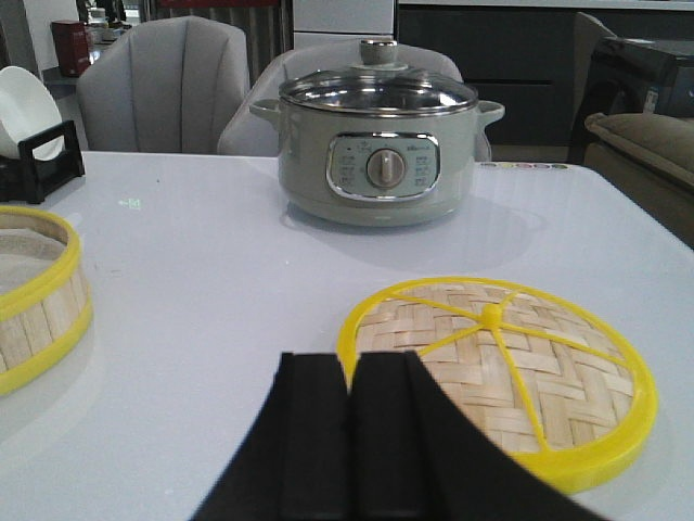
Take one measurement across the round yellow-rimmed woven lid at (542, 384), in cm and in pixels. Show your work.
True size ≈ 21.7 cm
Endpoints: (372, 295), (645, 438)
Size in the image = √((645 − 372)² + (438 − 295)²) = 308 px
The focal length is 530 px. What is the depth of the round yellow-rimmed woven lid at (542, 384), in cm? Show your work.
Depth = focal length × true size ÷ size in the image = 530 × 21.7 ÷ 308 = 37.3 cm
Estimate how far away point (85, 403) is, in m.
0.36
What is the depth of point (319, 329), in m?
0.45
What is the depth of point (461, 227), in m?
0.64
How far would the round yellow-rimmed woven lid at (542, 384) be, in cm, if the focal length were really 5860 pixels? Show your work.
Depth = focal length × true size ÷ size in the image = 5860 × 21.7 ÷ 308 = 412.9 cm
